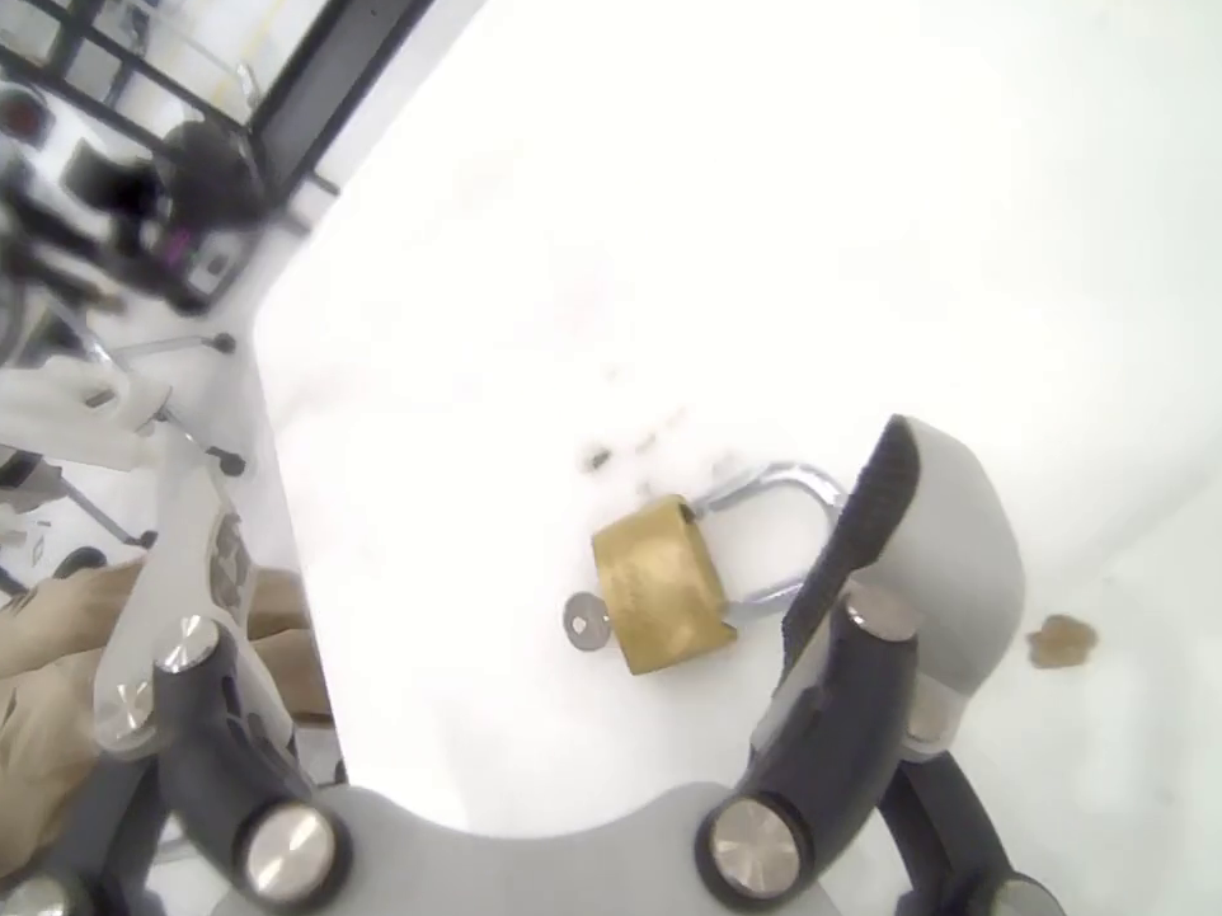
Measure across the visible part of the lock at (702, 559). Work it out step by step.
True span ≈ 4.3 cm
Opposite edges: (680, 496), (732, 640)
Span in the image = √((732 − 680)² + (640 − 496)²) = 153 px
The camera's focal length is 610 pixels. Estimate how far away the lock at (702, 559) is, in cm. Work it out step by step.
Depth = focal length × true span / span in the image = 610 × 4.3 / 153 = 17.1 cm
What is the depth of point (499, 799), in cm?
21.0
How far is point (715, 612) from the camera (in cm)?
16.7
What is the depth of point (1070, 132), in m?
0.153
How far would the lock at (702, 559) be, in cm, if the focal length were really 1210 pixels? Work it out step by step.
Depth = focal length × true span / span in the image = 1210 × 4.3 / 153 = 34.0 cm
